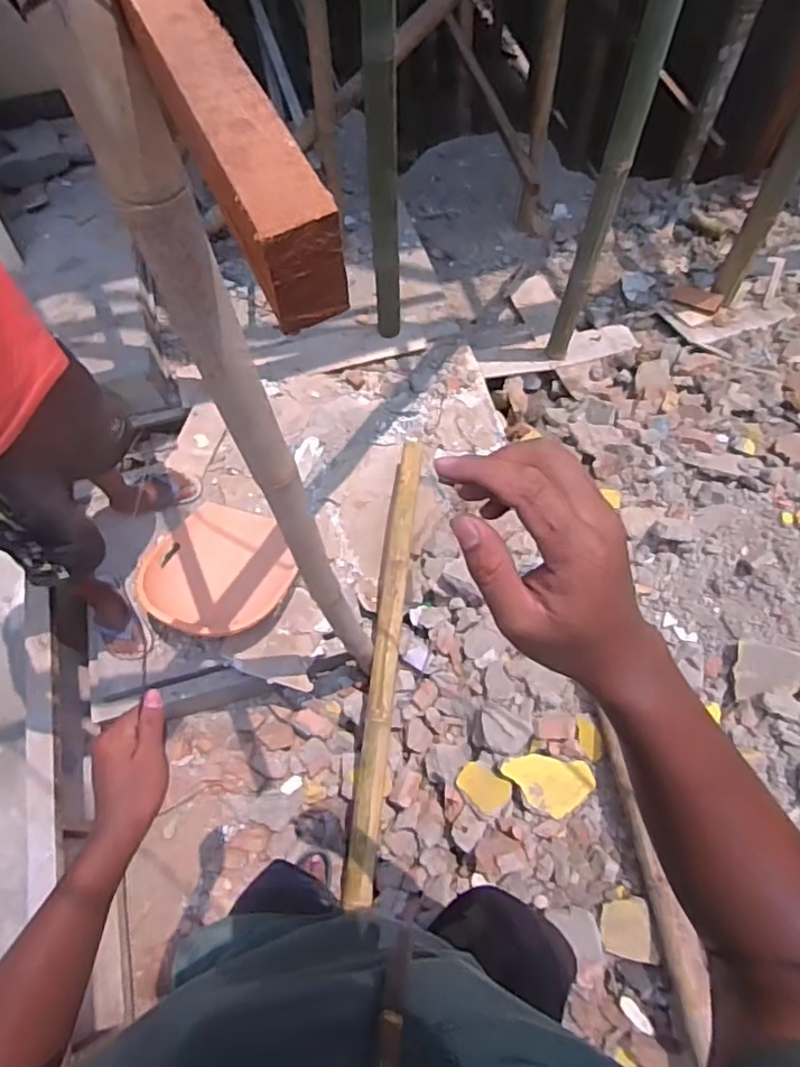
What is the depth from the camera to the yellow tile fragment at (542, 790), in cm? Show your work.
Edge pixels: (499, 770), (595, 785)
Actual size parallel to the image plane ≈ 20.9 cm
Size in pixels = √((595 − 499)² + (785 − 770)²) = 97 px
Focal length ≈ 630 px
Depth = focal length × actual size ÷ size in pixels = 630 × 20.9 ÷ 97 = 135.7 cm
